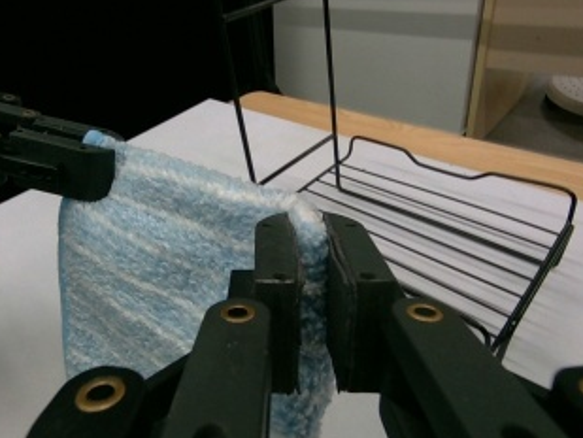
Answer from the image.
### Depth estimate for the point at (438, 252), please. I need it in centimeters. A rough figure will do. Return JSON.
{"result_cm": 34}

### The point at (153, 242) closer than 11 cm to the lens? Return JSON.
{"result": false}

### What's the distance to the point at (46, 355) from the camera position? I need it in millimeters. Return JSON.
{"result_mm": 300}

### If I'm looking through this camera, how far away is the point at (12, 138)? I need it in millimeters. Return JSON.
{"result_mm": 155}

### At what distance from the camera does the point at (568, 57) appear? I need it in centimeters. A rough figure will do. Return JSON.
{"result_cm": 122}

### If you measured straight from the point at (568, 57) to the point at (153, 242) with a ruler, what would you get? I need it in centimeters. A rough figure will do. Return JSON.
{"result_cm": 144}

